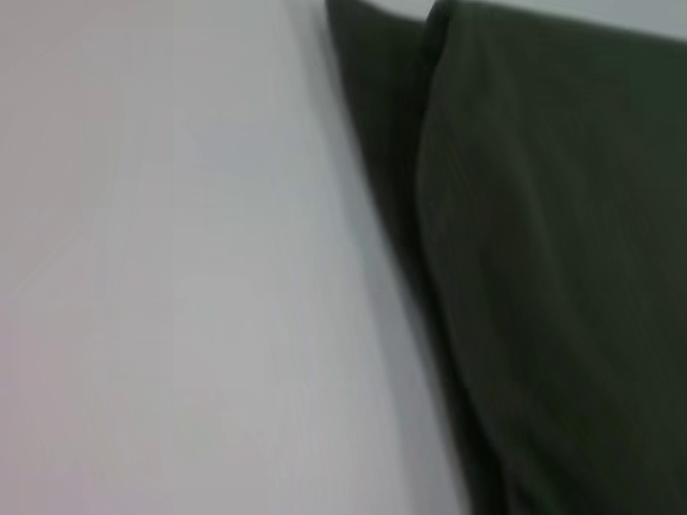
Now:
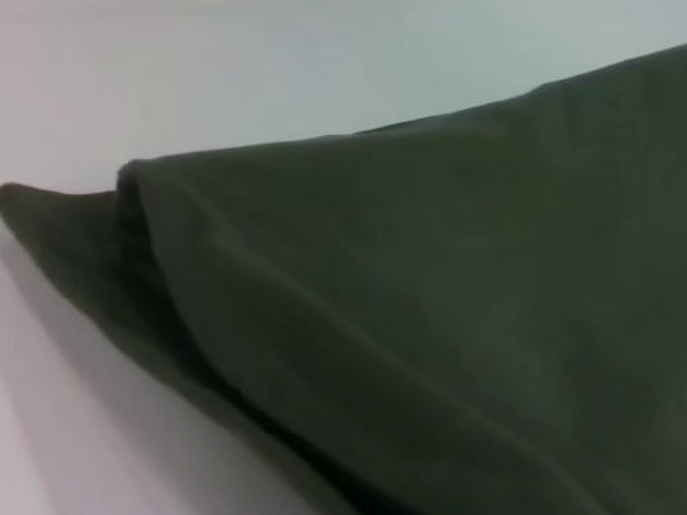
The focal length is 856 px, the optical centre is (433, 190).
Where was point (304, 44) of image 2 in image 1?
[646, 2]
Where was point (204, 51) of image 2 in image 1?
out of view
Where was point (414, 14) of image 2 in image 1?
out of view
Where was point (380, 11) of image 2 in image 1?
out of view
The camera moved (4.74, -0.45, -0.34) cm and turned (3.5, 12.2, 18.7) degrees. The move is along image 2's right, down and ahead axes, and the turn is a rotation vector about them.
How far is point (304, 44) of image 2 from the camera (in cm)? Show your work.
In image 1: (646, 2)
Lens distortion: small
Corrected for the turn = (646, 2) rotated by (-3.5, -12.2, -18.7) degrees = (401, 32)
Shift in x = 401 - 304 = 97 px
Pixels from centre = 401 - 433 = -32 px
Depth = (focal length · move right - pixels from centre · move ahead) / shift = (856 · 4.74 - (-32) · (-0.34)) / 97 = (4057.44 - 10.88) / 97 = 4046.56 / 97 = 41.7 cm
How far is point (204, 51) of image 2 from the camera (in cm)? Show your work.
In image 1: out of view, so can't triangulate
Depth ≈ 39.2 cm
